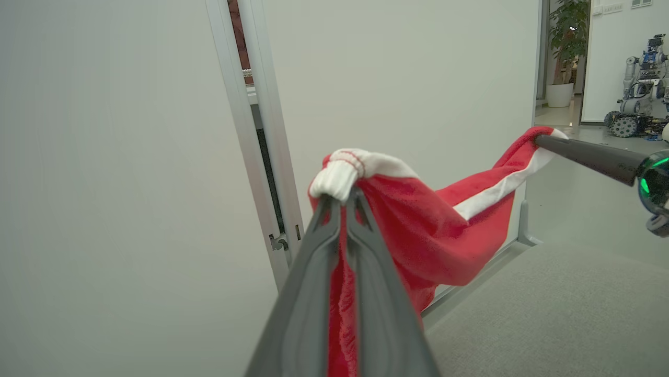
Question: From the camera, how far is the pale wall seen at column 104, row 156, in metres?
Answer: 0.343 m

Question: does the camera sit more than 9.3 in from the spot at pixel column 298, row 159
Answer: Yes

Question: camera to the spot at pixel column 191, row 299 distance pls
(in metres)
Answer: 0.435 m

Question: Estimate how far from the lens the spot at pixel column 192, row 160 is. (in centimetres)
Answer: 40.2 cm

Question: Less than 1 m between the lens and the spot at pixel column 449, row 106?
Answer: Yes

